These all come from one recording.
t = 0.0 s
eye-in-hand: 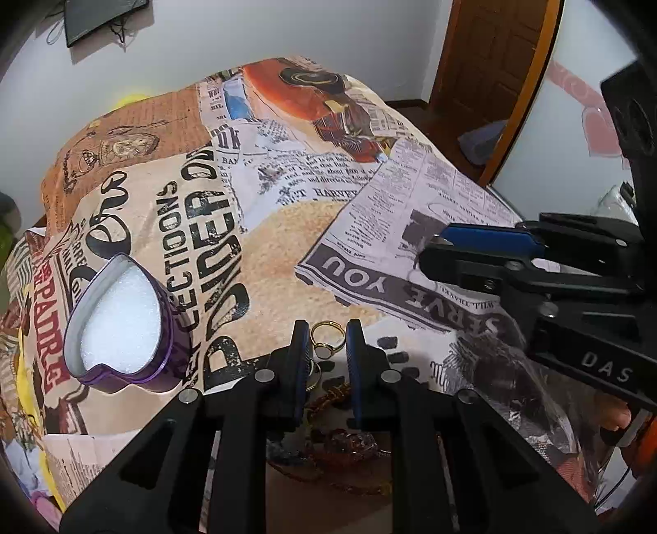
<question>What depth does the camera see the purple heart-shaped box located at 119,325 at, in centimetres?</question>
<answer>Depth: 12.1 cm.</answer>
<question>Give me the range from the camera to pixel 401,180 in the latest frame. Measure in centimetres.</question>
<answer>About 27.2 cm.</answer>
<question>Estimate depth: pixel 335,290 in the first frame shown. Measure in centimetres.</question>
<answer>Estimated at 14.9 cm.</answer>
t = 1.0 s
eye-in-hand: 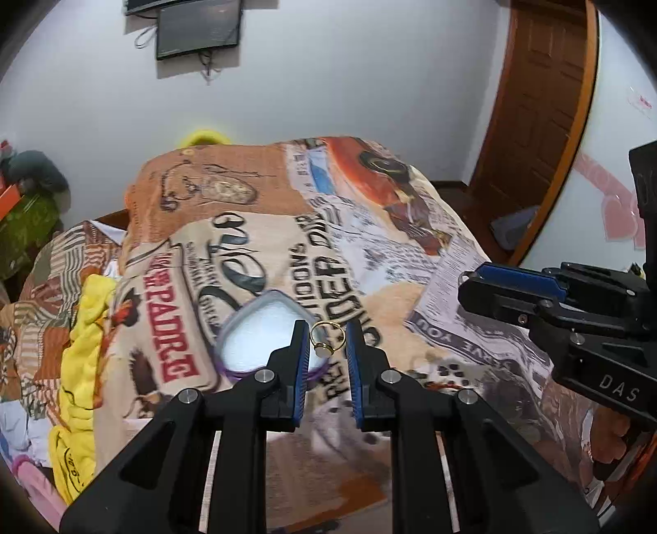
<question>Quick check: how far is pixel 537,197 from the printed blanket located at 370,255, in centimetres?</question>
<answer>Just about 178.4 cm.</answer>
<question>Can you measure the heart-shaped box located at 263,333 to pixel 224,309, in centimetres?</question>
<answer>Roughly 6.2 cm.</answer>
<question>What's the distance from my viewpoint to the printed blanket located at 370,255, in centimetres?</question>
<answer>Depth: 34.9 cm.</answer>
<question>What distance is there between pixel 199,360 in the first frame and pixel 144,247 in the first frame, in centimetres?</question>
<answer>Around 12.7 cm.</answer>
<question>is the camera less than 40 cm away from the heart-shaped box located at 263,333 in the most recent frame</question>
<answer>Yes.</answer>
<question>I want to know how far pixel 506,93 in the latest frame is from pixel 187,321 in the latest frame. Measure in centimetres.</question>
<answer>Estimated: 229.6 cm.</answer>
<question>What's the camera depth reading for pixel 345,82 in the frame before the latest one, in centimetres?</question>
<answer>Its depth is about 48.4 cm.</answer>
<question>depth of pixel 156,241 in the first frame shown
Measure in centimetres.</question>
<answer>It's about 18.5 cm away.</answer>
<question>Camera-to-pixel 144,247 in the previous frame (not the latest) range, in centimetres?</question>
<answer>It's roughly 18.0 cm from the lens.</answer>
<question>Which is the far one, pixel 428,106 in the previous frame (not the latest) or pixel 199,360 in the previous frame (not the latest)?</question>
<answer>Farther: pixel 428,106 in the previous frame (not the latest)</answer>
